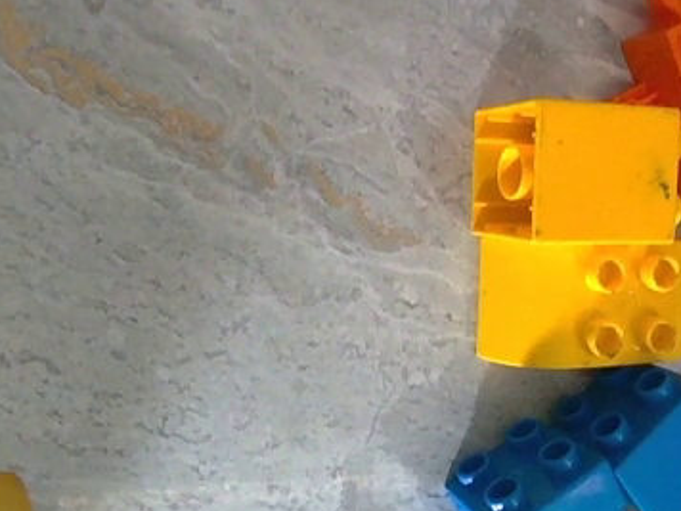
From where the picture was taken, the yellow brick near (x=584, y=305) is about 17.9 cm away.
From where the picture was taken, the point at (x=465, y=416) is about 19.5 cm away.
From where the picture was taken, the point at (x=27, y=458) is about 16.7 cm away.
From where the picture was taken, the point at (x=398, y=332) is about 18.8 cm away.
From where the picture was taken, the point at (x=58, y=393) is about 16.8 cm away.
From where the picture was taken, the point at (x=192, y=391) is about 17.6 cm away.
